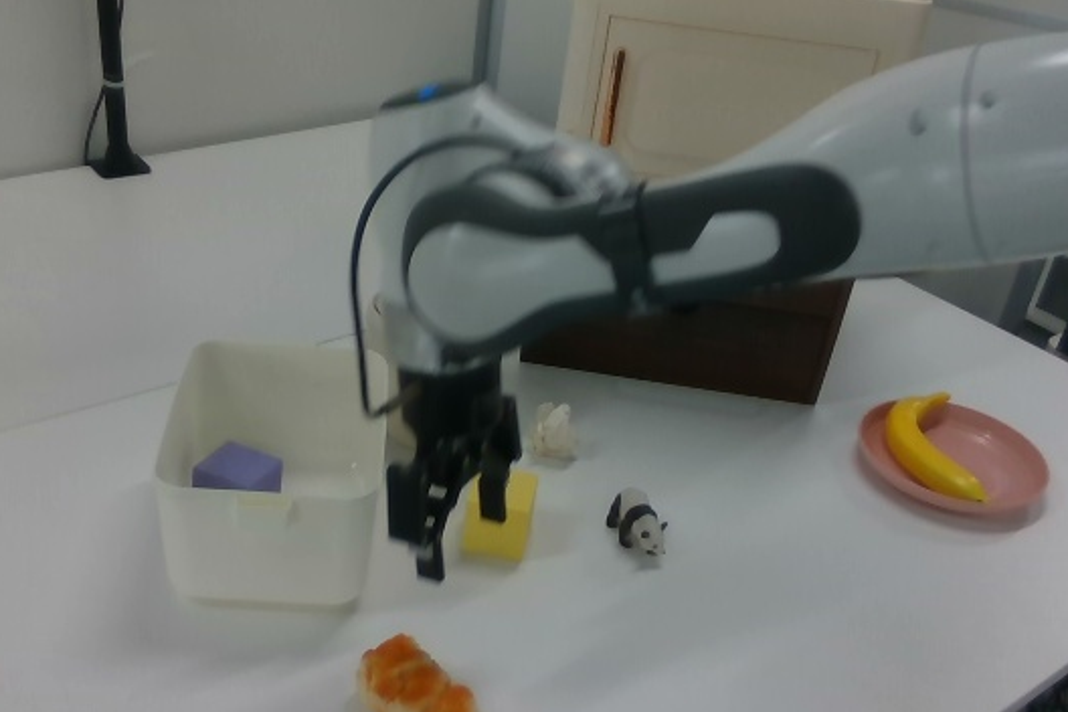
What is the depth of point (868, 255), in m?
0.626
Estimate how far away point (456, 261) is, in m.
0.682
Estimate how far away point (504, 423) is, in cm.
95.6
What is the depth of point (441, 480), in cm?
89.1
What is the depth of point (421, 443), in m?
0.878
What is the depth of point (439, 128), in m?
0.768
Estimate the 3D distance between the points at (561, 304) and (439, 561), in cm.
28.9
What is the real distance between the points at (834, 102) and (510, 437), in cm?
40.0
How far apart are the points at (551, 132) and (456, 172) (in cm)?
6.5
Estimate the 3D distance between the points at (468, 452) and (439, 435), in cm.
3.1
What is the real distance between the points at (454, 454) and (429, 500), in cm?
3.8
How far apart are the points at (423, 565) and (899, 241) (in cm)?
42.6
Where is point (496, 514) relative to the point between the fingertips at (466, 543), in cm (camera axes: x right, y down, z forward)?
2.4, -1.9, 3.0
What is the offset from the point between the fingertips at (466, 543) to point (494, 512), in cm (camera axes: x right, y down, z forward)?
2.3, -2.1, 3.0
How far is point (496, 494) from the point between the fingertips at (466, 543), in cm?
4.8
